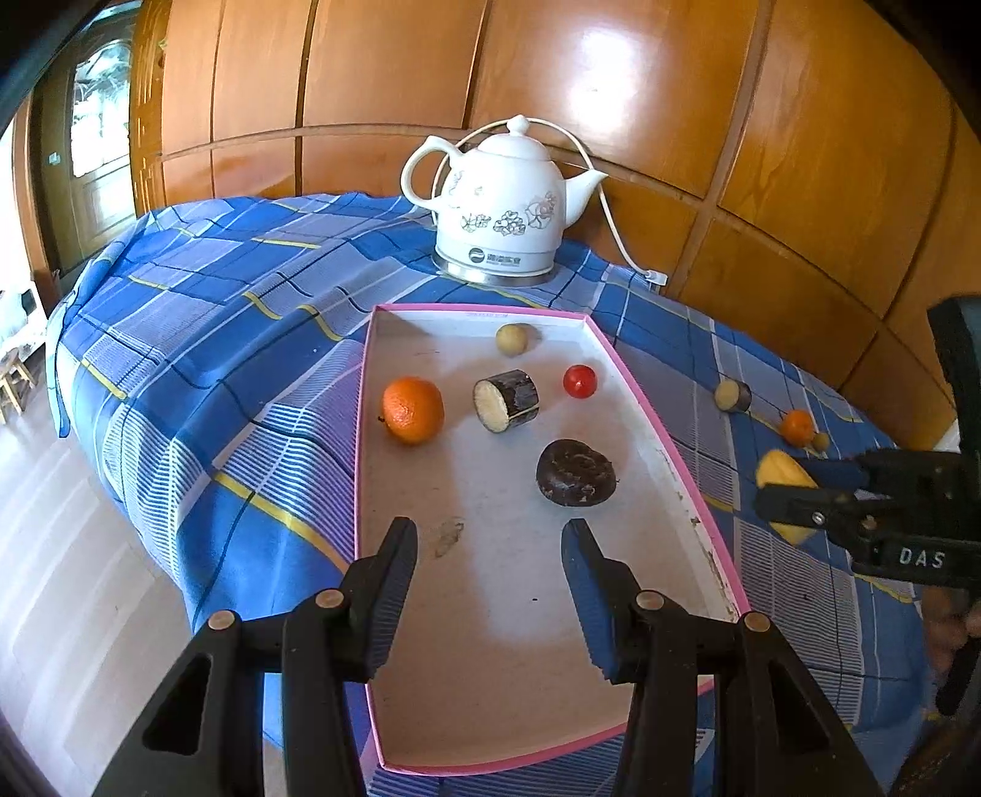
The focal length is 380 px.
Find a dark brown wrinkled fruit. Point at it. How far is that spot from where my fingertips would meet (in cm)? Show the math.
Where the fingertips would meet: at (486, 525), depth ≈ 13.1 cm
Dark brown wrinkled fruit: at (574, 474), depth ≈ 19.9 cm
Forward = object depth - fingertip depth = 19.9 - 13.1 = 6.8 cm
Right of the fingertips ≈ 4.7 cm
Down from the fingertips ≈ -0.9 cm
Distance = sqrt(forward^2 + right^2 + down^2) = sqrt(6.8^2 + 4.7^2 + (-0.9)^2) = 8.3 cm
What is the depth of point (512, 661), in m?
0.149
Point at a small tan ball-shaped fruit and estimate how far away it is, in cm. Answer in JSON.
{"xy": [512, 336], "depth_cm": 29.4}
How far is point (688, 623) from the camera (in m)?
0.065
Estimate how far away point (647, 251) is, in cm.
49.3
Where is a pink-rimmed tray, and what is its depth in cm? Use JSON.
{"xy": [488, 682], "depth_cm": 14.1}
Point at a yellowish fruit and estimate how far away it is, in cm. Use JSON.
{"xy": [778, 469], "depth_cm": 14.7}
